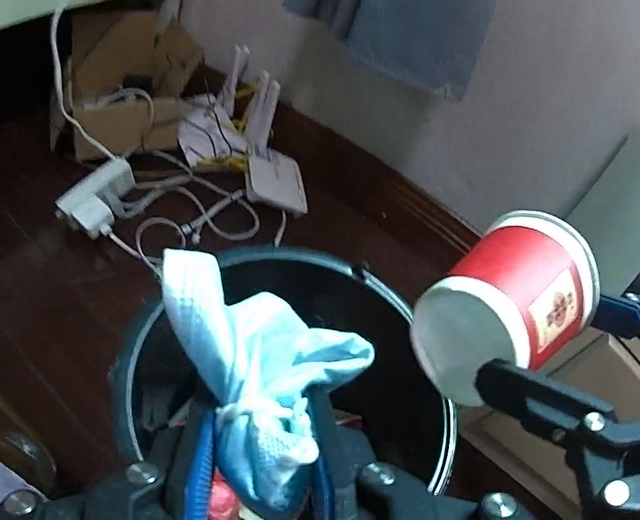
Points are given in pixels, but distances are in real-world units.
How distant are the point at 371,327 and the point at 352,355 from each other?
229 mm

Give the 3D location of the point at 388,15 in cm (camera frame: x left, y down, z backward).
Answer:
(-10.1, -32.1, -46.1)

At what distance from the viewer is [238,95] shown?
82.8cm

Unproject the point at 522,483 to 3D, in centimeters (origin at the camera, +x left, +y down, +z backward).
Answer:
(-33.6, 33.8, -51.4)

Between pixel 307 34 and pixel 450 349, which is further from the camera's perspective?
pixel 307 34

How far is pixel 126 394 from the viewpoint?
0.206 m

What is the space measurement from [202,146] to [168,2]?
401mm

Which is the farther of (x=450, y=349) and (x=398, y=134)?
(x=398, y=134)

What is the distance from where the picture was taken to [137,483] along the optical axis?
0.065 m

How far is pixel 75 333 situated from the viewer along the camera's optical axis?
0.443m

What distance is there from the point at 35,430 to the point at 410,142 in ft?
2.500

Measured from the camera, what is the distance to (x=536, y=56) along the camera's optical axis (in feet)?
1.745

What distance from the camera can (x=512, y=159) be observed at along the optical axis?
654mm

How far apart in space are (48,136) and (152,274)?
1.398 ft

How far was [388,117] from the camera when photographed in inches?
29.14

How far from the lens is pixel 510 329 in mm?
125

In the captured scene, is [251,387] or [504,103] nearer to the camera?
[251,387]

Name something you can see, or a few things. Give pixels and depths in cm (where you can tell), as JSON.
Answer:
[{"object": "white router", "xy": [277, 180], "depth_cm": 70.6}, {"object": "pale cabinet", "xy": [629, 193]}, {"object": "round black bin", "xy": [304, 254], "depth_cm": 32.5}, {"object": "cardboard box", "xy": [117, 87]}, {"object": "power strip", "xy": [94, 193], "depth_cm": 53.1}]
